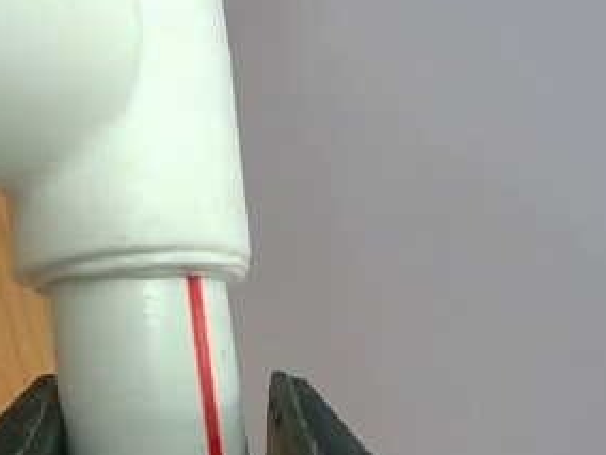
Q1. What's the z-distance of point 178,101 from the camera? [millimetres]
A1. around 119 mm

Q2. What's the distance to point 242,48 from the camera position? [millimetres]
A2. around 572 mm

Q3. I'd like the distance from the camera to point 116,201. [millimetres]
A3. around 112 mm

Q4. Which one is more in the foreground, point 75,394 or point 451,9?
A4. point 75,394

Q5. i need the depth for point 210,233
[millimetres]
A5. around 117 mm

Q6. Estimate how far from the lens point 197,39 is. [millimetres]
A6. around 123 mm

